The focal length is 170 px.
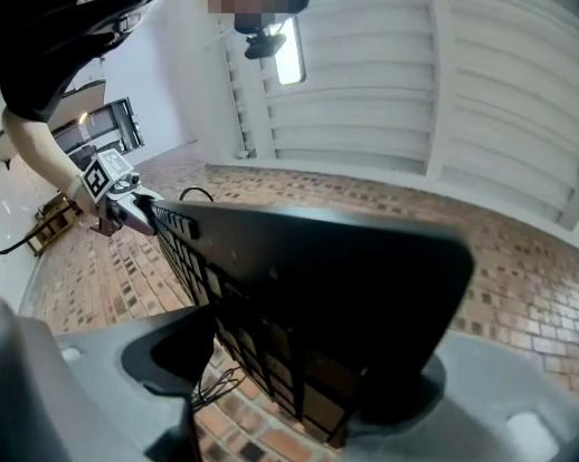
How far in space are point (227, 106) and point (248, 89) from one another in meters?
0.405

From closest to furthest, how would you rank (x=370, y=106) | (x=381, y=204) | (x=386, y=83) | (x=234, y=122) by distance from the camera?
(x=381, y=204)
(x=386, y=83)
(x=370, y=106)
(x=234, y=122)

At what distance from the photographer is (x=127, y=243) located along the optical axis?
78.1 cm

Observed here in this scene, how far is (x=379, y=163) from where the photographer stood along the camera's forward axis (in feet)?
4.457

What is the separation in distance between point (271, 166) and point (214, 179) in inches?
21.23

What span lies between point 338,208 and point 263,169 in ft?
2.932

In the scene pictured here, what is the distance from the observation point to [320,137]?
1.493m

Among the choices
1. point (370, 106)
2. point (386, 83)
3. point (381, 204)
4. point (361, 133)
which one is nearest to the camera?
point (381, 204)

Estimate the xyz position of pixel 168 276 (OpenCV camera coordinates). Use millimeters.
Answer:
(-493, 191, 581)

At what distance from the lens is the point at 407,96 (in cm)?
91.8

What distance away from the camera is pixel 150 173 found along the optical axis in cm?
219.1

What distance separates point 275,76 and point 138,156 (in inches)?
176.93

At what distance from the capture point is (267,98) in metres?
1.467

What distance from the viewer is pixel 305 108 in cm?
137.4

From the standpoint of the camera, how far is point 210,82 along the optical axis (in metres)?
1.340

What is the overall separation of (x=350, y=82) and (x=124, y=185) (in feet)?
5.269

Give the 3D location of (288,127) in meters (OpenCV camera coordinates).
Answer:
(0.007, -1.075, 1.579)

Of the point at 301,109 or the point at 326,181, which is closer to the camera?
the point at 326,181

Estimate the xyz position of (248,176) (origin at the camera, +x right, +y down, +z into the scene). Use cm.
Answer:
(-33.3, -44.7, 131.7)

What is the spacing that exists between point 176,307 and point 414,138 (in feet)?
5.949

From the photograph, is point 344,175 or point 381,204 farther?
point 344,175

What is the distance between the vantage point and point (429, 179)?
39.47 inches

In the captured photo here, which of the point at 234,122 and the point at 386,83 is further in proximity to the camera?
the point at 234,122
